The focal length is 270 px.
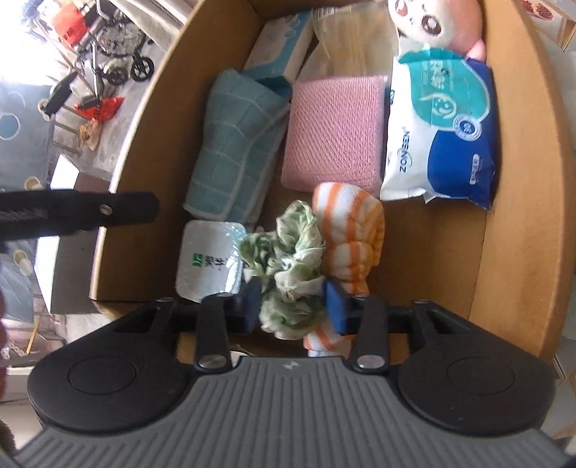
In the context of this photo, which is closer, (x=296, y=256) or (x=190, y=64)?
(x=296, y=256)

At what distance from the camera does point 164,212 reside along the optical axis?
0.21 m

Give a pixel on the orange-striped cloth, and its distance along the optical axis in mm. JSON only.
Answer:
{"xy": [355, 230], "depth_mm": 143}

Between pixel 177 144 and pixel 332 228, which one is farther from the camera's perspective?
pixel 177 144

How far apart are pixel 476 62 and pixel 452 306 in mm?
212

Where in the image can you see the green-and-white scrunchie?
[288,266]

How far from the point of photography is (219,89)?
21.1 centimetres

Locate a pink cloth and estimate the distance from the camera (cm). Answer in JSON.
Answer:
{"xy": [334, 130], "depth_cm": 20.1}

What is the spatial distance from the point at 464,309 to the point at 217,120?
0.868 feet

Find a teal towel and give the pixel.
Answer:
(234, 143)

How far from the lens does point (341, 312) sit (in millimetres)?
92

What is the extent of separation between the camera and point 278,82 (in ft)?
0.79

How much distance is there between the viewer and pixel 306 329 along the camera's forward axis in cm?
12.7

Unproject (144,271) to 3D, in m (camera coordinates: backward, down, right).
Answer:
(-0.203, 0.040, -0.128)

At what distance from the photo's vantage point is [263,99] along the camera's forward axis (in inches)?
8.57

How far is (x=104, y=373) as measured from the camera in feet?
0.14

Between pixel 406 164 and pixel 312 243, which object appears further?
pixel 406 164

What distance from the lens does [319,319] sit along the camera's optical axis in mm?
128

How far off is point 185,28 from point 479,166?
271 millimetres

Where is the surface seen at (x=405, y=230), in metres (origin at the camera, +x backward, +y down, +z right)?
(-0.210, 0.004, 0.095)

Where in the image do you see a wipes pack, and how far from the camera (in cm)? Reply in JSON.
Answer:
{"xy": [439, 133], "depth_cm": 16.3}

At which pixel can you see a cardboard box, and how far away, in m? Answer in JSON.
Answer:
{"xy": [518, 252], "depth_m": 0.117}

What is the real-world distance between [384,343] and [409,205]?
171mm
